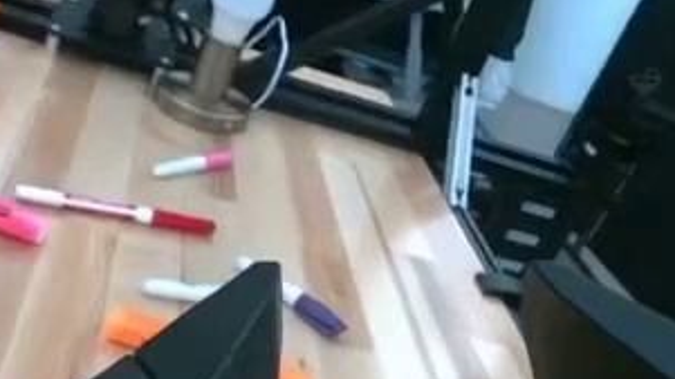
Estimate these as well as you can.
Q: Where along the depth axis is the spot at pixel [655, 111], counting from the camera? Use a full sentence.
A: The distance between the lens and the spot at pixel [655, 111] is 855 mm.
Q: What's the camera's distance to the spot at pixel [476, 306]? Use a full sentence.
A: Along the camera's viewing axis, the spot at pixel [476, 306] is 596 mm out.
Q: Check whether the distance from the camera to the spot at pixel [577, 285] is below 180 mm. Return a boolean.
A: True
